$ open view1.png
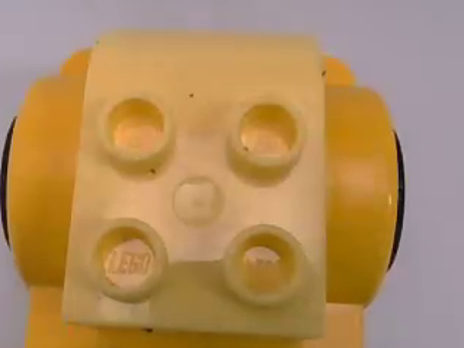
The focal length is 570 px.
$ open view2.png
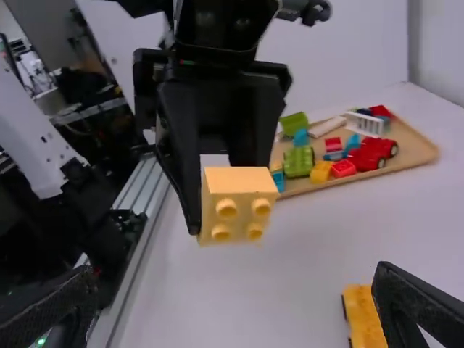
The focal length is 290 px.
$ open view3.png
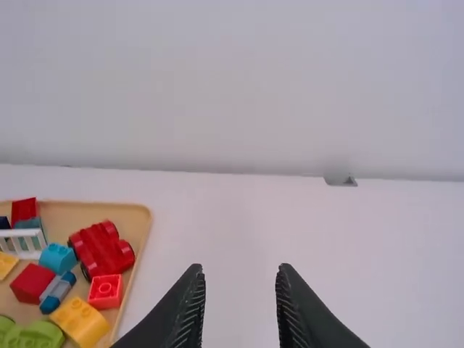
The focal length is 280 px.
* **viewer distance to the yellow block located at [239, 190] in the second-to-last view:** 123 mm
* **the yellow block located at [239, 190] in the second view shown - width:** 32 mm
